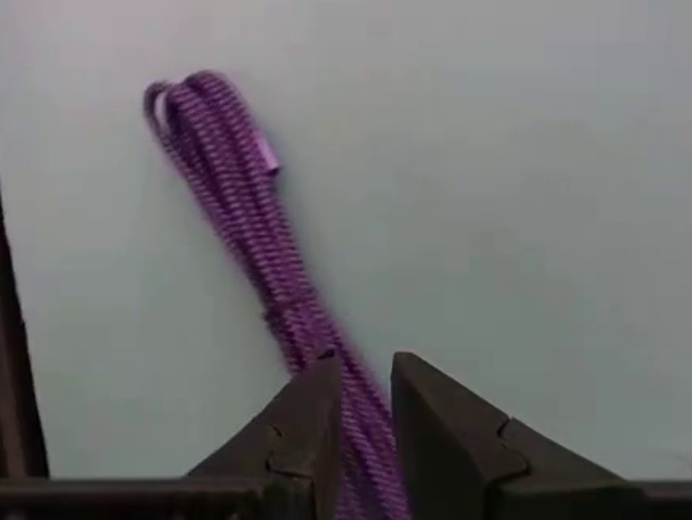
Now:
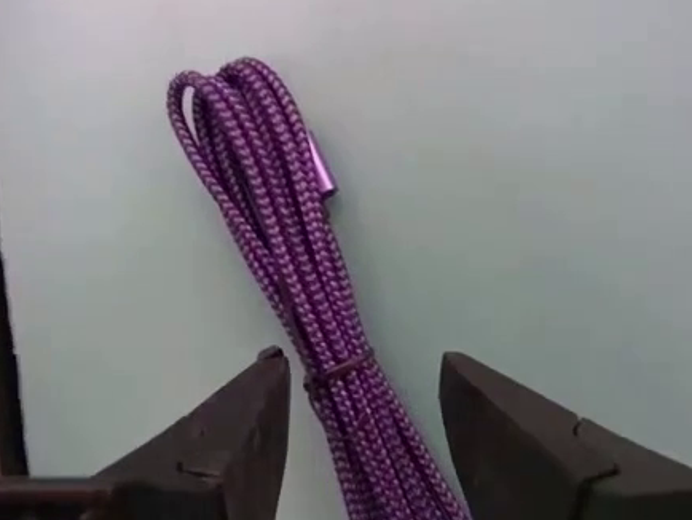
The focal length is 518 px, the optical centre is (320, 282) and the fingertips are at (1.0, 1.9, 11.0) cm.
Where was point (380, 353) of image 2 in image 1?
[320, 289]
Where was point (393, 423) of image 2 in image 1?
[332, 340]
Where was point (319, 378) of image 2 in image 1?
[274, 310]
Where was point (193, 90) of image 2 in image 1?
[164, 96]
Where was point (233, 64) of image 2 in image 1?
[198, 73]
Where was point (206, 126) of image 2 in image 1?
[176, 124]
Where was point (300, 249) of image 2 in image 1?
[253, 212]
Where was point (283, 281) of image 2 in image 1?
[242, 238]
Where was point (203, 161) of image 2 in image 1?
[175, 150]
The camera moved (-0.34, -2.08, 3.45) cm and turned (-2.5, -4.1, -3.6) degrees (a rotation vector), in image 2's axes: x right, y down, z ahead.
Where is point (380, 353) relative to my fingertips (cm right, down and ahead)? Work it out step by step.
Same point in image 1: (320, 289)
Lens distortion: small
Corrected for the turn = (320, 289) rotated by (2.5, 4.1, 3.6) degrees = (357, 268)
Disparity in y = 268 - 353 = -85 px
Pixels from centre = 268 - 282 = -14 px
Depth = (focal length * move down - pixels from centre * move ahead) / disparity = (518 * (-2.08) - (-14) * 3.45) / (-85) = (-1077.44 - (-48.3)) / (-85) = -1029.14 / (-85) = 12.1 cm
Right of the camera = (x - centre x) * depth / focal length = (380 - 320) * 12.1 / 518 = 1.4 cm
Down from the camera = (y - centre y) * depth / focal length = (353 - 282) * 12.1 / 518 = 1.7 cm
Offset = (right, down, depth) - fingertips = (1.4, 1.7, 12.1) - (1.0, 1.9, 11.0) = (0.4, -0.2, 1.1) cm
Between the fingers? maybe
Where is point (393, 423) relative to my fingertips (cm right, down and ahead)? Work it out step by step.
Same point in image 1: (332, 340)
Lens distortion: small
Corrected for the turn = (332, 340) rotated by (2.5, 4.1, 3.6) degrees = (366, 319)
Disparity in y = 319 - 423 = -104 px
Pixels from centre = 319 - 282 = 37 px
Depth = (focal length * move down - pixels from centre * move ahead) / disparity = (518 * (-2.08) - 37 * 3.45) / (-104) = (-1077.44 - 127.65) / (-104) = -1205.09 / (-104) = 11.6 cm
Right of the camera = (x - centre x) * depth / focal length = (393 - 320) * 11.6 / 518 = 1.6 cm
Down from the camera = (y - centre y) * depth / focal length = (423 - 282) * 11.6 / 518 = 3.2 cm
Offset = (right, down, depth) - fingertips = (1.6, 3.2, 11.6) - (1.0, 1.9, 11.0) = (0.6, 1.3, 0.6) cm
Between the fingers? maybe
